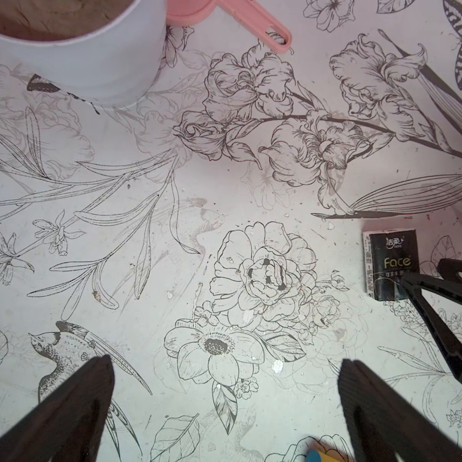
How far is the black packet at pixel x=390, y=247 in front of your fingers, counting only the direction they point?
0.152 meters
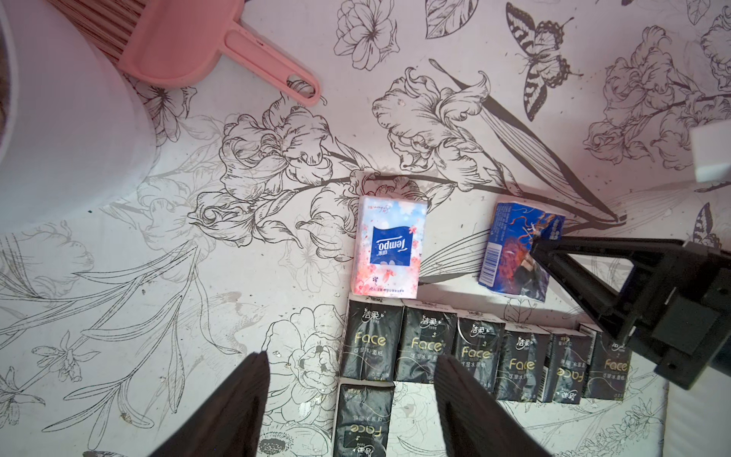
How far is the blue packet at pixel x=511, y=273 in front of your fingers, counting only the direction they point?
0.118 meters
